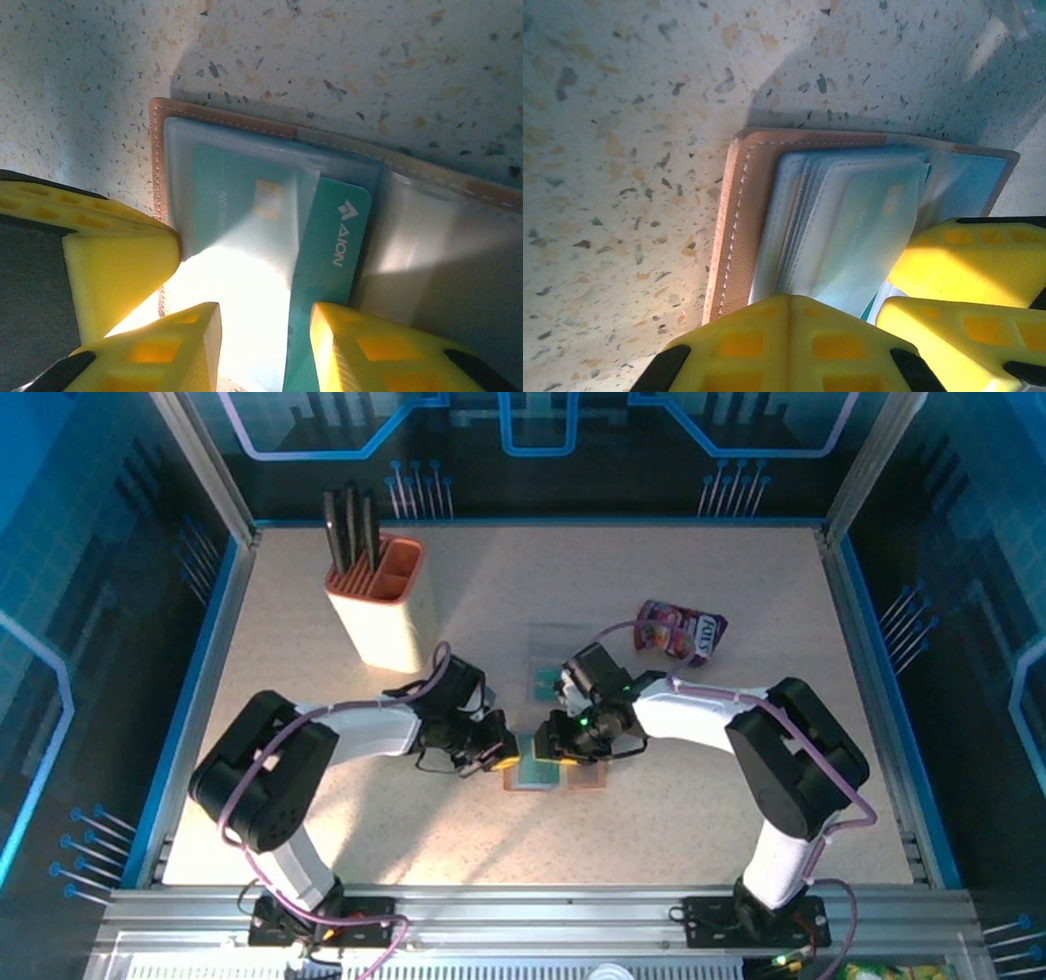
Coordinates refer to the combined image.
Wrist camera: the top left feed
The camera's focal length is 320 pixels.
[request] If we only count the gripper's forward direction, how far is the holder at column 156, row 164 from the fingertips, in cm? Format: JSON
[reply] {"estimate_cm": 5.3}
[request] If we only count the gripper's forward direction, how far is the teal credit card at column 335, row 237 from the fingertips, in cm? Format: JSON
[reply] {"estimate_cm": 0.6}
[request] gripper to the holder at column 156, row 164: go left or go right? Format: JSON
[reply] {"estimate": "left"}
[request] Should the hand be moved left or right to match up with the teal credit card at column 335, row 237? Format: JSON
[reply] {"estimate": "right"}
